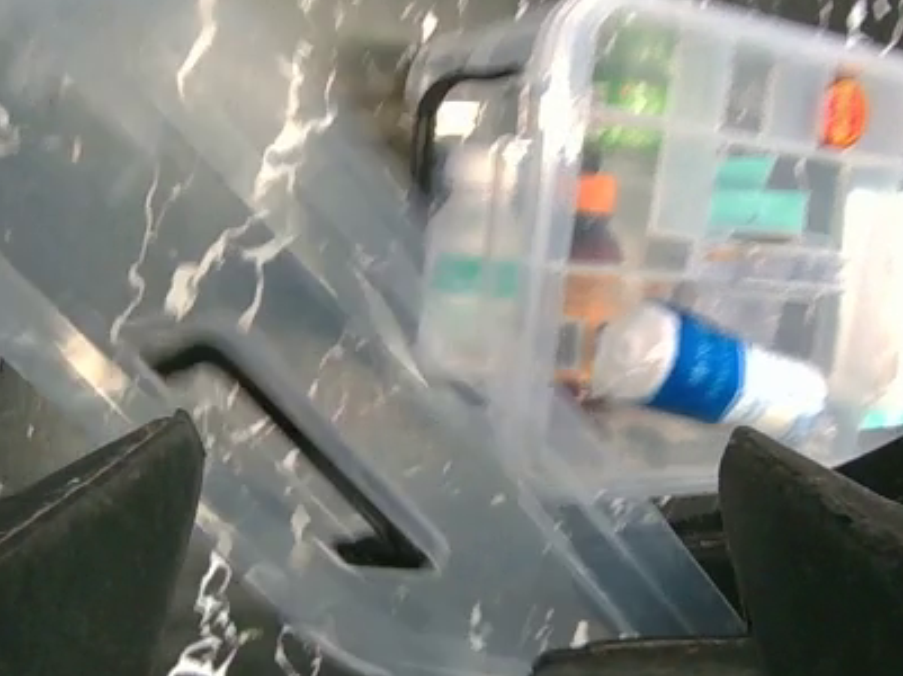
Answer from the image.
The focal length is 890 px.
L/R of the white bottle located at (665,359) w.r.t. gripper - right
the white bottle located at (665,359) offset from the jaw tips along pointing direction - 9.1 centimetres
